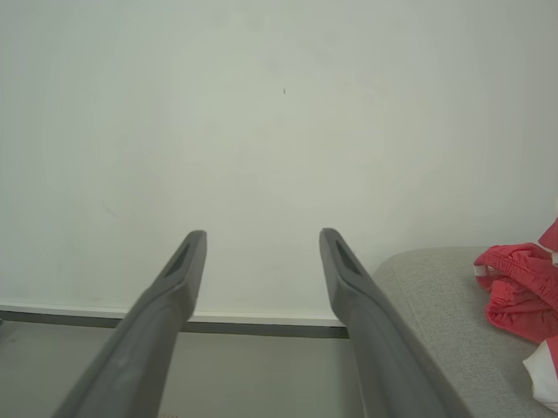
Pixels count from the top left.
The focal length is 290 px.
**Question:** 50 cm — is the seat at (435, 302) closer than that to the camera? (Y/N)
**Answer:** Y

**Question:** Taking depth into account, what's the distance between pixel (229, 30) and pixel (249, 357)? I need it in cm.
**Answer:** ~69.4 cm

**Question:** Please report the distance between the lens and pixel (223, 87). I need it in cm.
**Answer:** ~50.9 cm

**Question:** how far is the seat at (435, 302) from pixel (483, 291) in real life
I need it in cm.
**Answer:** ~5.9 cm

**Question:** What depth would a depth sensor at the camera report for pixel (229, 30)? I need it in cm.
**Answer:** ~47.2 cm

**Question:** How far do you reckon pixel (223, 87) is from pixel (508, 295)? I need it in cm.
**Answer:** ~50.7 cm

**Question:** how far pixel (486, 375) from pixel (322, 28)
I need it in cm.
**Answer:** ~50.9 cm

